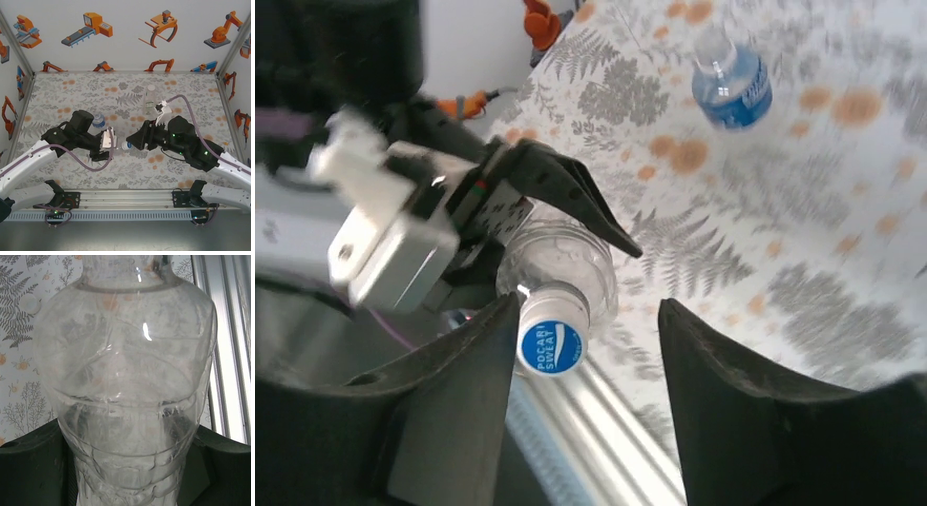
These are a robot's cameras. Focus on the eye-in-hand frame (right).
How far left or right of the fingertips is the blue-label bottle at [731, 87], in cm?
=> 11.9cm to the right.
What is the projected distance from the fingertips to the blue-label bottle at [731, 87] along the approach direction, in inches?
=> Around 9.9in.
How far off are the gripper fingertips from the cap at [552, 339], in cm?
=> Around 2.8cm.
